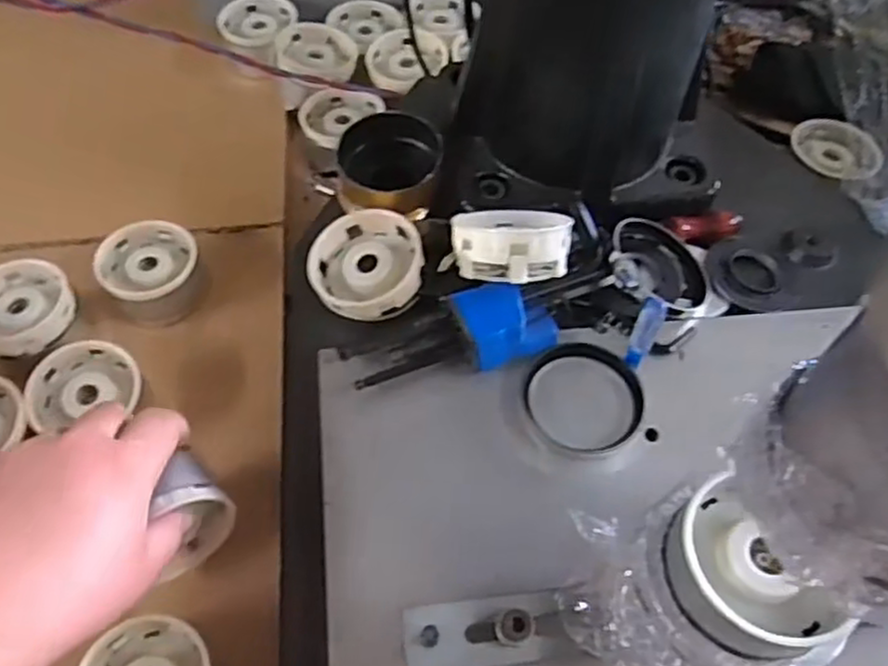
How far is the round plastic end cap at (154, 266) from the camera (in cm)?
51.5
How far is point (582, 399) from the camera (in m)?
0.391
